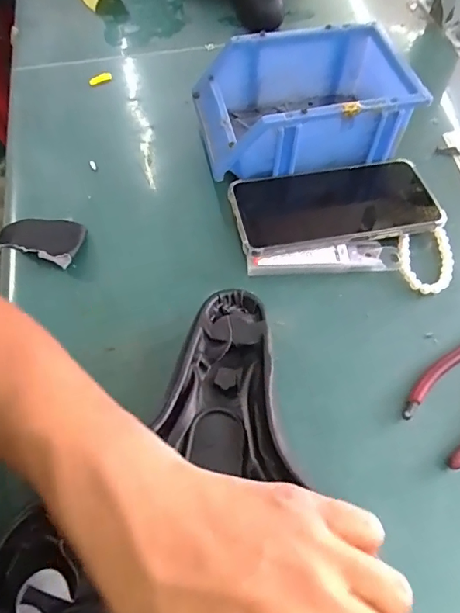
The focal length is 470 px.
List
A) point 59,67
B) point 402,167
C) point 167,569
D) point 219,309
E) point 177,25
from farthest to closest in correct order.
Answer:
point 177,25
point 59,67
point 402,167
point 219,309
point 167,569

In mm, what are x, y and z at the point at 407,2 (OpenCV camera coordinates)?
(234, -401, 596)

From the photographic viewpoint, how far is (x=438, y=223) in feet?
1.253

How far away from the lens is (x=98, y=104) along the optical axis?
0.490 m

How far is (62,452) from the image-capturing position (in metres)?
0.193

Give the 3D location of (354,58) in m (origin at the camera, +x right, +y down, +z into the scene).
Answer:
(0.122, -0.244, 0.448)

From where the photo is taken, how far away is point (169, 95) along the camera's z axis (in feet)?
1.610

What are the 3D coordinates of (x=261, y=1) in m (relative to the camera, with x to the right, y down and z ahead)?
(0.036, -0.356, 0.524)

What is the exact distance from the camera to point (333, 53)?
439 mm

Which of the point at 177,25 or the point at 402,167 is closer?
the point at 402,167

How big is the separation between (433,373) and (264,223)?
206 millimetres

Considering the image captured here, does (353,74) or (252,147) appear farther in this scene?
(353,74)

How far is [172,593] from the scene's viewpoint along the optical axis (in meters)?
0.165

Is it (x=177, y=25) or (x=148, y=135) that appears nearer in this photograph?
(x=148, y=135)

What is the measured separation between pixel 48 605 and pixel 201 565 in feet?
0.328

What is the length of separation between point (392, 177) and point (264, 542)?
0.356m

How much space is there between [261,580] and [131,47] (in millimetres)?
559

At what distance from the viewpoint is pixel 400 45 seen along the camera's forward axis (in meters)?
0.594

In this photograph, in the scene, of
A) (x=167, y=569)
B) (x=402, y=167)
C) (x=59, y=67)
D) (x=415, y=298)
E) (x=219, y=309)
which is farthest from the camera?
(x=59, y=67)

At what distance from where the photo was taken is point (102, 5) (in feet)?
1.999

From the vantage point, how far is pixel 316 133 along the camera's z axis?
378mm

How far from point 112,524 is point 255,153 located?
29.9 cm
